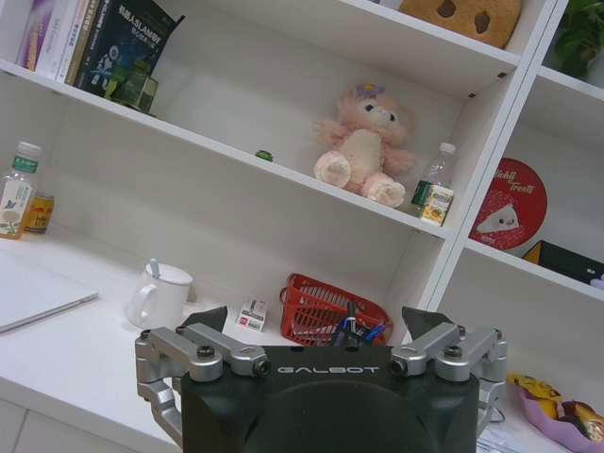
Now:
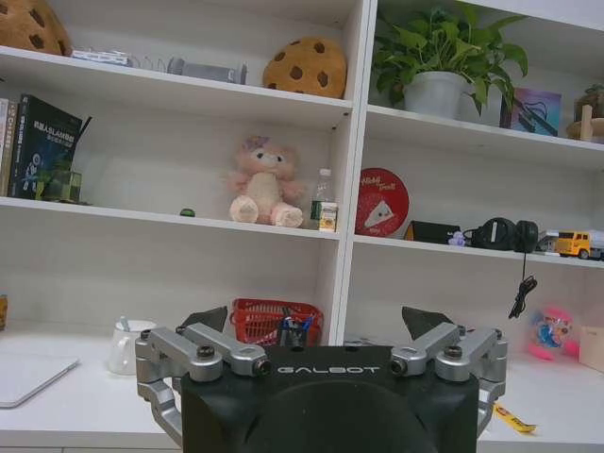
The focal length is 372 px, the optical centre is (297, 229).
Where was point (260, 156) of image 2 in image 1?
[368, 108]
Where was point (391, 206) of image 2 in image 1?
[519, 214]
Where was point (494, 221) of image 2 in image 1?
out of view
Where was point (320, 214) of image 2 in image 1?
[427, 200]
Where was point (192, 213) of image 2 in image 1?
[270, 158]
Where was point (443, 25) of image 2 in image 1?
out of view
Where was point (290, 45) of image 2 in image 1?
out of view
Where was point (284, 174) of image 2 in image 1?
[393, 138]
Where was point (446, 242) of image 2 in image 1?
[586, 280]
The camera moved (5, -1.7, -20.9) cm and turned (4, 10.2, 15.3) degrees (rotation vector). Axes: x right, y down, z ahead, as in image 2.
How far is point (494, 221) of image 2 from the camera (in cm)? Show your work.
Match in image 1: out of view, so can't triangulate
Estimated depth: about 108.4 cm
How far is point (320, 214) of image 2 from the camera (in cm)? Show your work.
Match in image 1: (427, 200)
Lens distortion: small
Corrected for the turn = (427, 200) rotated by (-4, -10.2, -15.3) degrees = (348, 203)
Shift in x = 348 - 320 = 28 px
Pixels from centre = 348 - 297 = 51 px
Depth = (focal length * move right - pixels from centre * move ahead) / shift = (372 * 5 - 51 * (-20.9)) / 28 = (1860 - (-1065.9)) / 28 = 2925.9 / 28 = 104.5 cm
